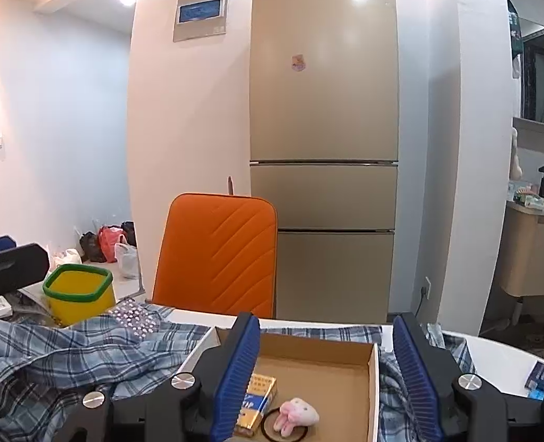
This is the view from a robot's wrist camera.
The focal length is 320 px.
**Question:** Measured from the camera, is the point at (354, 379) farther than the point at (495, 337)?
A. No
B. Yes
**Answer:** A. No

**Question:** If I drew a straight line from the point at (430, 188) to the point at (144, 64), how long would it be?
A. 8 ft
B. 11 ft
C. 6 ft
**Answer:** C. 6 ft

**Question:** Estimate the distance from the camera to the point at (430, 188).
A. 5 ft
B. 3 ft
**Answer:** A. 5 ft

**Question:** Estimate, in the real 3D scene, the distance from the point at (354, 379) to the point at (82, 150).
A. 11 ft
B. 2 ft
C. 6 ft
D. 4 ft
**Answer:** A. 11 ft

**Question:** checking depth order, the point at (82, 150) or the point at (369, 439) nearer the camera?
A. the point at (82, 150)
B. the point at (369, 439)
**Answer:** B. the point at (369, 439)

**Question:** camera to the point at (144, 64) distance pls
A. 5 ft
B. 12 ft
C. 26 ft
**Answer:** A. 5 ft

